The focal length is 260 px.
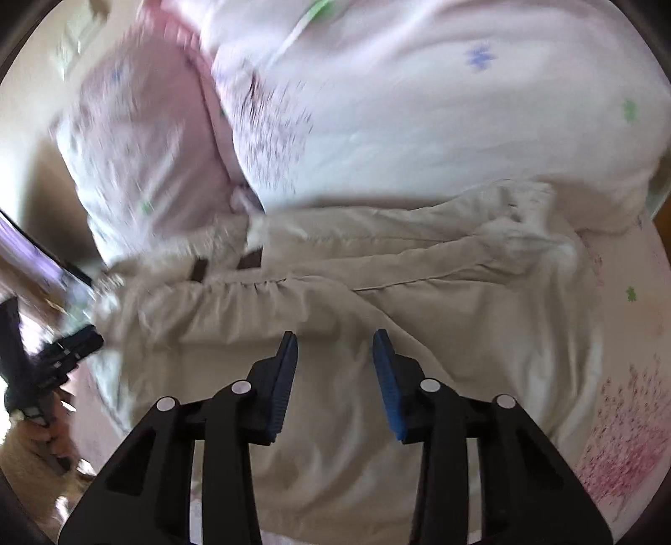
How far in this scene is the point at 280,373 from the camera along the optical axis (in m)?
0.090

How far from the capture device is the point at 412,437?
0.066 metres

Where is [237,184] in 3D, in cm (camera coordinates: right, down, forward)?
(-13.7, -13.1, 34.0)

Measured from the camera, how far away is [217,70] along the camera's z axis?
0.735 ft

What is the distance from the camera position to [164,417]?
0.198 feet

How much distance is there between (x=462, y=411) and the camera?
65 millimetres

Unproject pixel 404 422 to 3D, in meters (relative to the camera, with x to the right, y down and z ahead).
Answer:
(0.022, 0.045, 0.068)

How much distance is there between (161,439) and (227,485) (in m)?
0.028

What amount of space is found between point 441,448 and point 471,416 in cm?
2.0

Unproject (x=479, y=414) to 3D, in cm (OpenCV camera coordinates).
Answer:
(4.8, 4.5, 6.5)

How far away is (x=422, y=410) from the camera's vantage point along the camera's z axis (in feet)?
0.233

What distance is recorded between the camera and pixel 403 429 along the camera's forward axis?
66mm

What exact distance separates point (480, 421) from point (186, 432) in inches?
3.74

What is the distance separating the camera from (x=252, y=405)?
0.073 meters

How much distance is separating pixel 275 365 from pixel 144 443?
2.31 inches

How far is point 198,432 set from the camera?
6.5 cm
